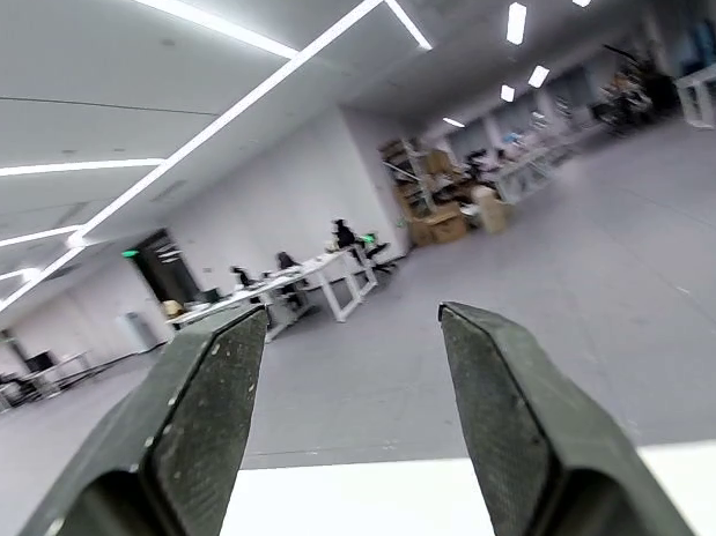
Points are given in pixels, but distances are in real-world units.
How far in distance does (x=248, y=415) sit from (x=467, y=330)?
0.056 metres

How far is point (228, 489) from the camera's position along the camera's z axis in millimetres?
70

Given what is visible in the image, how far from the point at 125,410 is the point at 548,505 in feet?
0.222

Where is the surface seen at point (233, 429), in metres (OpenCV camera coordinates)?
(-0.027, 0.035, 0.073)

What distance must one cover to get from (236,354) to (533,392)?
0.197 feet

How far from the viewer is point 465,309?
0.288ft

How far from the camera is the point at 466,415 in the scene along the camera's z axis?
8.2 centimetres

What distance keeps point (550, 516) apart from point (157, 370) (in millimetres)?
69

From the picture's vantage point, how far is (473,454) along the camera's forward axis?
0.255ft

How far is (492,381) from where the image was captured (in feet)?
0.223

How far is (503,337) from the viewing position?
7.0 centimetres

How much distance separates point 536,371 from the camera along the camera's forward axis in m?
0.062

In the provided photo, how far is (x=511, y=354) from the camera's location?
0.216 feet

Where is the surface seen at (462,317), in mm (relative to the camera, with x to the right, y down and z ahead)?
(25, 12, 84)

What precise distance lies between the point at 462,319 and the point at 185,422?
0.061 m

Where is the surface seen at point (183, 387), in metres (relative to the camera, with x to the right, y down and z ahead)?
(-0.030, 0.021, 0.059)

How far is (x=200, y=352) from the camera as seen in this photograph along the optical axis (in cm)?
6.6
